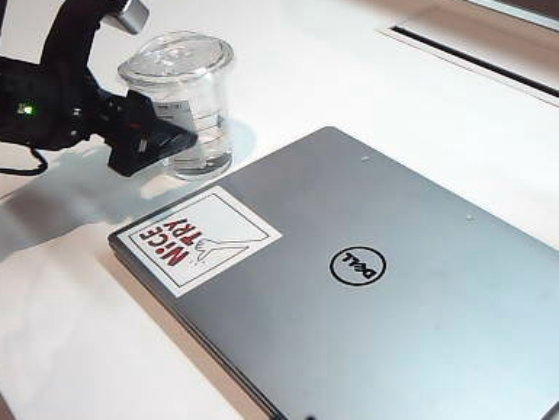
Query: i need the depth for the spot at 366,282
A) 235 mm
B) 455 mm
Result: B)
Query: I'm trying to tell which is farther from the camera, the laptop seen at 437,321 or the coffee cup seen at 182,105.
A) the laptop
B) the coffee cup
Result: B)
Query: Which one's nearer, the spot at 341,32 or the round Dell logo seen at 350,266?
A) the round Dell logo seen at 350,266
B) the spot at 341,32
Result: A)
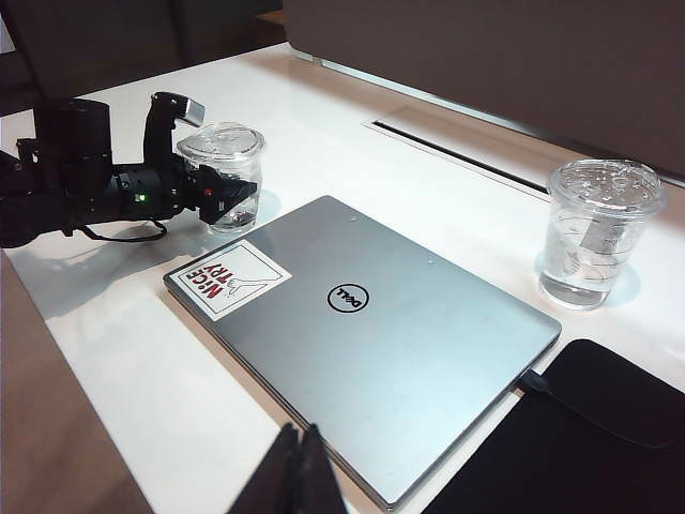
Query: i need the depth for the spot at 446,290
A) 320 mm
B) 473 mm
Result: B)
Query: I'm trying to tell which is farther from the camera, the spot at 239,455 or the silver Dell laptop seen at 364,333.
A) the spot at 239,455
B) the silver Dell laptop seen at 364,333
Result: B)
Query: Which one's nearer, the spot at 513,120 or the coffee cup seen at 245,169?
A) the coffee cup seen at 245,169
B) the spot at 513,120
Result: A)
